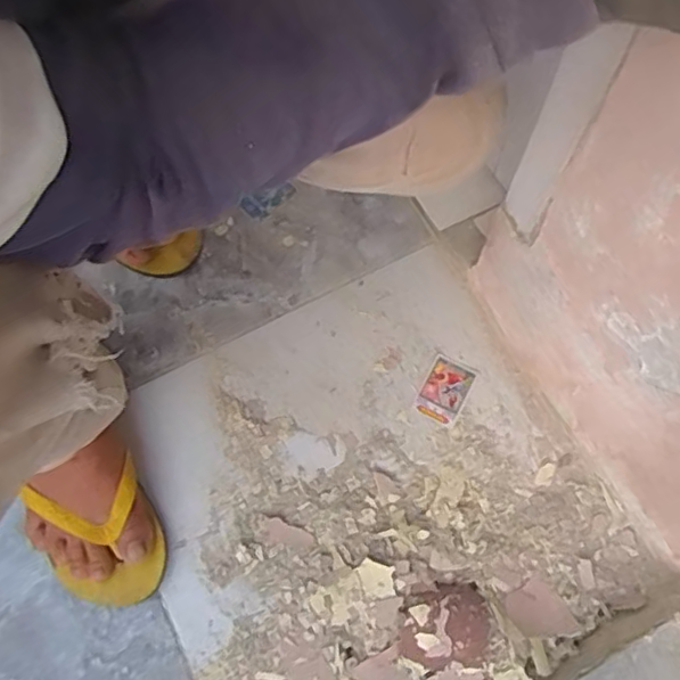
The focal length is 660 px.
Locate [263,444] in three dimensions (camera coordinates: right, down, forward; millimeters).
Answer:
(-73, 101, 638)

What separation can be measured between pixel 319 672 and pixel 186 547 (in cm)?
16.1

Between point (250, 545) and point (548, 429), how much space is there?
30.4 centimetres

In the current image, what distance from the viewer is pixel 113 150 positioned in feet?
0.935

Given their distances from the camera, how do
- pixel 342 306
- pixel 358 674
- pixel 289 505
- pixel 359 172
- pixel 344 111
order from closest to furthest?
pixel 344 111
pixel 359 172
pixel 358 674
pixel 289 505
pixel 342 306

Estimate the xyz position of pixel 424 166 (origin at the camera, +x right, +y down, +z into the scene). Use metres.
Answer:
(0.059, -0.121, 0.454)

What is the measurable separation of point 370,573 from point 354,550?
0.025m

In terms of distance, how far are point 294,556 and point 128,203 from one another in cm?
40.7

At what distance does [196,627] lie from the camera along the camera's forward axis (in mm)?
590

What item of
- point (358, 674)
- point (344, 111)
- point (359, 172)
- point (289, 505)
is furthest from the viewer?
point (289, 505)

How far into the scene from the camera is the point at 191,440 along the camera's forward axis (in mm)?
643

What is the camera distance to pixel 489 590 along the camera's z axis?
571mm

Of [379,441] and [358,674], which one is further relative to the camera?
[379,441]

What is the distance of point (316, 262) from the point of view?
701 millimetres

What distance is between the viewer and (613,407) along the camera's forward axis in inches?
21.17

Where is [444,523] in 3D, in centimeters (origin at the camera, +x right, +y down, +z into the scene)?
(9.6, 16.7, 60.0)

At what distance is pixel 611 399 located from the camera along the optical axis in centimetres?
53.5

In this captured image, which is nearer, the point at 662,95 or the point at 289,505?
the point at 662,95

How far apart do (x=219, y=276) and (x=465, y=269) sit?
0.261 metres

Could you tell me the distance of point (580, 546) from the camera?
23.16 inches

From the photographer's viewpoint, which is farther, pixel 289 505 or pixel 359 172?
pixel 289 505

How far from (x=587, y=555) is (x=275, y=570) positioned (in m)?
0.281

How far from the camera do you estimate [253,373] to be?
662mm
